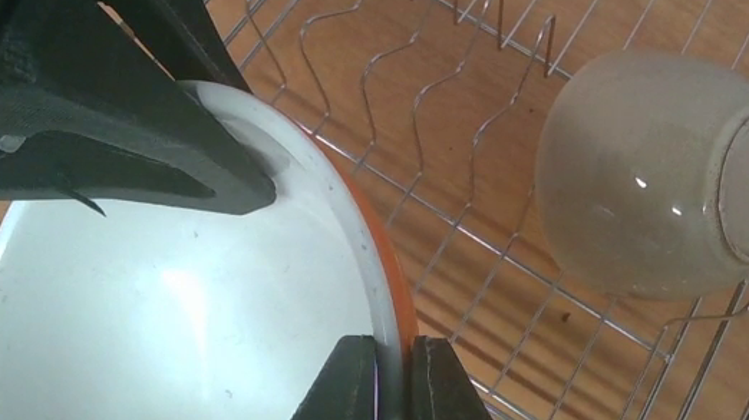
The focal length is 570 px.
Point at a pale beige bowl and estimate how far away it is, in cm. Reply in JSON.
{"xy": [672, 165], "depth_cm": 20.3}
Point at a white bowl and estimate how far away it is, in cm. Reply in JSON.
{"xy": [149, 339], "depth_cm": 15.2}
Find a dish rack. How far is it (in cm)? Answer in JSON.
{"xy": [419, 37], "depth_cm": 35.5}
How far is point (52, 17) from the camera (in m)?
0.08
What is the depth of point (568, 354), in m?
0.31
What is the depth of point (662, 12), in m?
0.37
